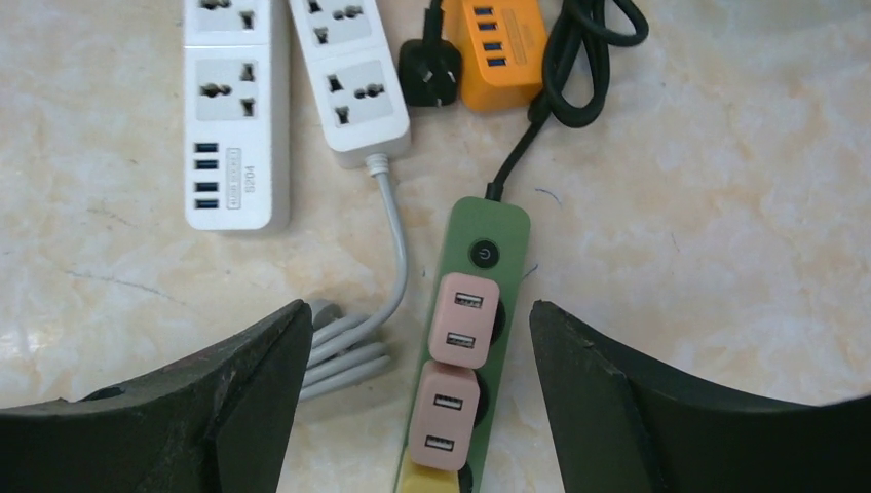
Query: Do the jaws appear to the right of the white power strip near (237,31)?
Result: Yes
Query: On the image's horizontal axis, does the green socket strip near (485,245) fall left or right of the white power strip near (237,31)?
Result: right
Query: To end up at the white power strip near (237,31), should the black plug be nudged left or right?
Result: left
Query: Does the black plug need to move down or up in the image so that it reaches the green socket strip near (485,245)?
Result: down
Query: Is advancing the gripper 8.6cm enough to take its fingertips past the white power strip near (237,31)?
Result: No
